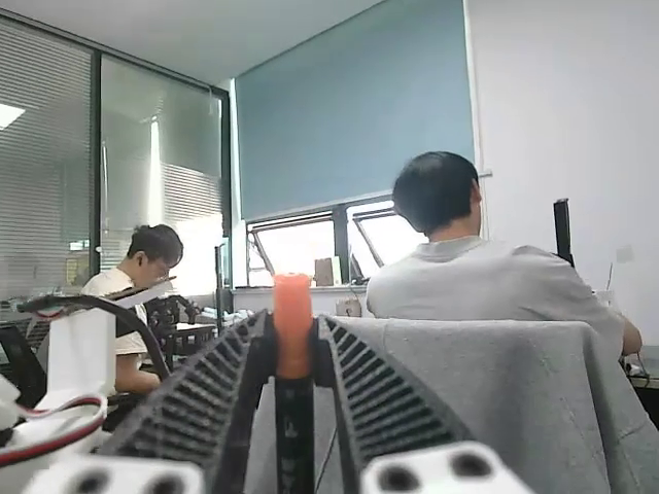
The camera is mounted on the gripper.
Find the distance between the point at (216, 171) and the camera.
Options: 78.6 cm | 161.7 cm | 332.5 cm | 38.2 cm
332.5 cm
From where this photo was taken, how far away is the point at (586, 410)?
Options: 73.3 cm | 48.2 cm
48.2 cm
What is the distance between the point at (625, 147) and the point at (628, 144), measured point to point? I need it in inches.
0.6 in
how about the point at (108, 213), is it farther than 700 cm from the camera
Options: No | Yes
No
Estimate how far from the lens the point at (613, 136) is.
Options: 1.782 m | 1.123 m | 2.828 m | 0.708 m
1.782 m
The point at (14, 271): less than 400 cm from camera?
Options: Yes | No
Yes
